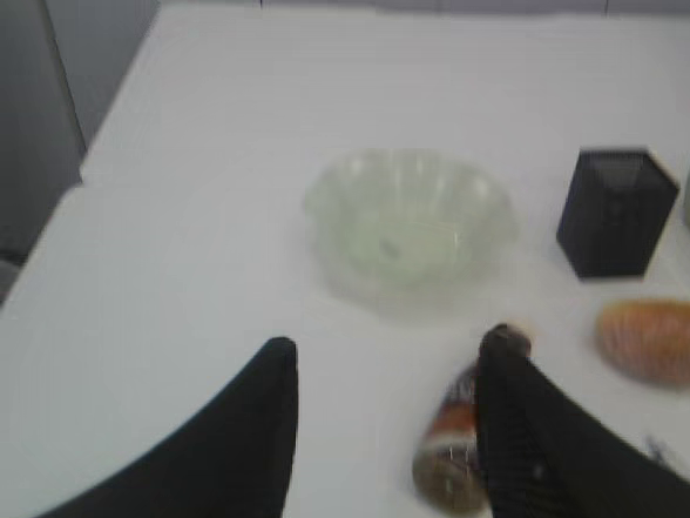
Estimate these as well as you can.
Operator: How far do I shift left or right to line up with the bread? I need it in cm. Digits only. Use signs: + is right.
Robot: 23.8
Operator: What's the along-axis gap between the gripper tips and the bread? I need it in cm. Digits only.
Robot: 31.1
